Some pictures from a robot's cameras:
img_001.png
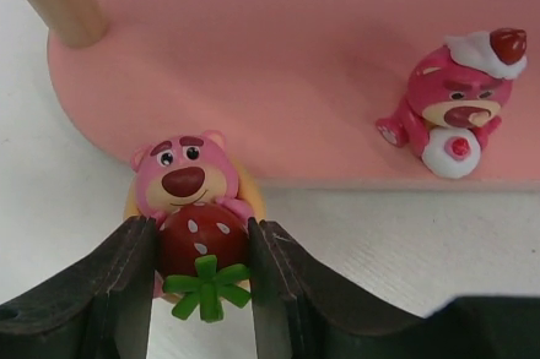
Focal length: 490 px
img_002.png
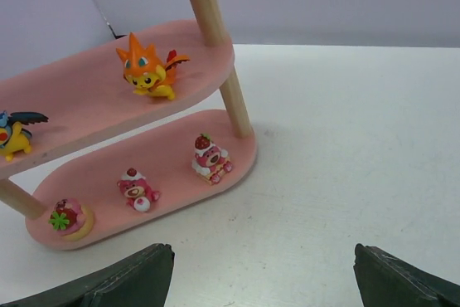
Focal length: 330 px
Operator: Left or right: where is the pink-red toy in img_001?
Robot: right
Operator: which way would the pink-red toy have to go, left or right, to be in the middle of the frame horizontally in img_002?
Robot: right
